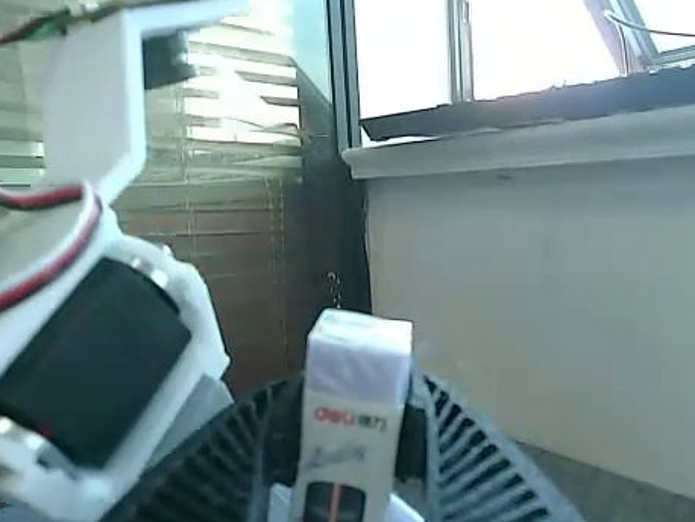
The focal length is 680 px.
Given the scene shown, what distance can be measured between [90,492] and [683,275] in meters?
0.440

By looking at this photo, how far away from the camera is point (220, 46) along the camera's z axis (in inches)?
28.25

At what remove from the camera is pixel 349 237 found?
30.29 inches

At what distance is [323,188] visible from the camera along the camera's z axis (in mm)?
771

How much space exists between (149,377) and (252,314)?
0.611 meters

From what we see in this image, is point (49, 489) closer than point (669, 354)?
Yes

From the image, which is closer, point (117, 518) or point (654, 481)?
point (117, 518)

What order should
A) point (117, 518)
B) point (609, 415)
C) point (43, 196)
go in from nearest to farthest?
point (117, 518)
point (43, 196)
point (609, 415)

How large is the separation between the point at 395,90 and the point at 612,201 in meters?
0.366

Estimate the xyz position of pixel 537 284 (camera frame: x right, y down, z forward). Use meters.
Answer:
(0.162, 0.020, 0.574)

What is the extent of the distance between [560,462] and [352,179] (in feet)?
1.205

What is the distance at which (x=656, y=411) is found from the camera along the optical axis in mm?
494

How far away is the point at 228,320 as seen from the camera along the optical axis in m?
0.723

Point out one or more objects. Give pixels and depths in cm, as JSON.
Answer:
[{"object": "eraser", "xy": [348, 457], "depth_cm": 11.6}]

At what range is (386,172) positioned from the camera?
687mm

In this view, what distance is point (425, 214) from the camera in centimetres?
68.3

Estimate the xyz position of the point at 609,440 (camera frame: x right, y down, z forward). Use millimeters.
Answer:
(207, 143, 532)

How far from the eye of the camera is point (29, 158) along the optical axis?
62.4 centimetres
